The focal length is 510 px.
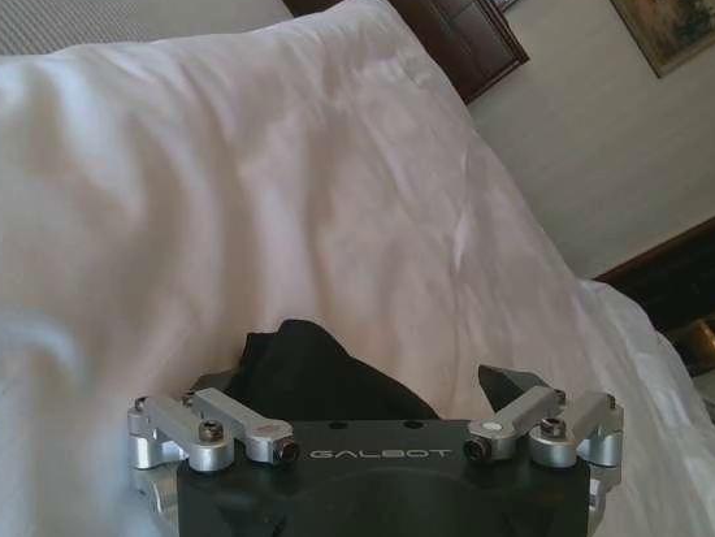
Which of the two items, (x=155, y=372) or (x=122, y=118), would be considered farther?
(x=122, y=118)

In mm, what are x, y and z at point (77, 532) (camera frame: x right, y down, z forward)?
(-72, 67, 128)

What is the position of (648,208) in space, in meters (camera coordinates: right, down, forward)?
(1.860, -0.384, 3.333)

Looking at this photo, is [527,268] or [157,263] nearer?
[157,263]

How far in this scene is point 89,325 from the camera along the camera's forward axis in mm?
155

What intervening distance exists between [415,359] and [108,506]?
21.2 centimetres

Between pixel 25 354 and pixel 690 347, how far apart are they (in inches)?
105.18

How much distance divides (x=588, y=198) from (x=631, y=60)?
2.774 ft

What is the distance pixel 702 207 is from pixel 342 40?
3383 millimetres

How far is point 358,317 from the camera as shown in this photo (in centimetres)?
30.5

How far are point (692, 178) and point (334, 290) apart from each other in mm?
3614

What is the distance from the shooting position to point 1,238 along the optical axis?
143 mm

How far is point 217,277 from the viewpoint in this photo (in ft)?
0.761

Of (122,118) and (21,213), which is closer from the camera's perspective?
(21,213)

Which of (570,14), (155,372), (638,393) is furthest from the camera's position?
(570,14)

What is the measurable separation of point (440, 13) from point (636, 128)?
1.447m

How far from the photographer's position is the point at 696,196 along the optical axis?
10.683 ft

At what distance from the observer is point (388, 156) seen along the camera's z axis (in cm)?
55.4

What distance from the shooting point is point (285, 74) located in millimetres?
422

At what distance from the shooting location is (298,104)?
40.6 centimetres

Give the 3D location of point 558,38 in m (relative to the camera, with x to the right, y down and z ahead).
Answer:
(1.158, -1.330, 2.964)

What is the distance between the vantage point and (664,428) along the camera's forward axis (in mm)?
1077

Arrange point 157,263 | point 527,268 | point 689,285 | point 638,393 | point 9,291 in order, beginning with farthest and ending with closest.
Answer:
point 689,285 → point 638,393 → point 527,268 → point 157,263 → point 9,291
